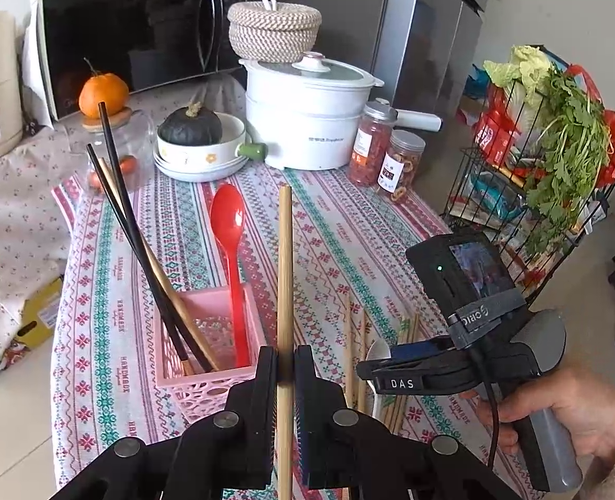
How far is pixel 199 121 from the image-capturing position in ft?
1.522

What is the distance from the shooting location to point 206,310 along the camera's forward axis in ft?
0.796

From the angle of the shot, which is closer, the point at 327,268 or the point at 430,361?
the point at 430,361

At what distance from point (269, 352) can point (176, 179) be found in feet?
1.507

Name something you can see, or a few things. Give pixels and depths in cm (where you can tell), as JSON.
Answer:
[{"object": "red spoon", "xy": [228, 230], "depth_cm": 23.5}, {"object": "pink basket", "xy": [197, 381], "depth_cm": 18.3}, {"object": "orange", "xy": [105, 96]}, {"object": "white pot", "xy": [306, 125], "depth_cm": 49.9}, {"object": "bamboo chopstick", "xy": [284, 287], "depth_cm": 13.8}, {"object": "squash", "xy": [189, 127], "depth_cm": 45.6}]

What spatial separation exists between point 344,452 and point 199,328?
0.206 metres

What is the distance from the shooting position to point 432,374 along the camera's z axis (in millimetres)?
200

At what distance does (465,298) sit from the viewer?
0.197 m

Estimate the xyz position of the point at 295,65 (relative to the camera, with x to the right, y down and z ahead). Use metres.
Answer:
(-0.017, -0.337, 0.514)

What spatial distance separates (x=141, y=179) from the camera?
0.498m

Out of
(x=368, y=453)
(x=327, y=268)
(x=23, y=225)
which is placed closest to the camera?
(x=368, y=453)

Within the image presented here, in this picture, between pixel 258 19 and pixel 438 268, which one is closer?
pixel 438 268

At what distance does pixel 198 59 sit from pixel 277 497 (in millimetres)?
775

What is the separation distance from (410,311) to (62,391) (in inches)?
16.04

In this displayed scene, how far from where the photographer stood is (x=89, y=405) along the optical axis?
8.98 inches

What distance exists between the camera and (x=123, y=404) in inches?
9.46

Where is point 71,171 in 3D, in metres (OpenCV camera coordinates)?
(-0.478, -0.172, 0.514)

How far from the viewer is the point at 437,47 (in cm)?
76.3
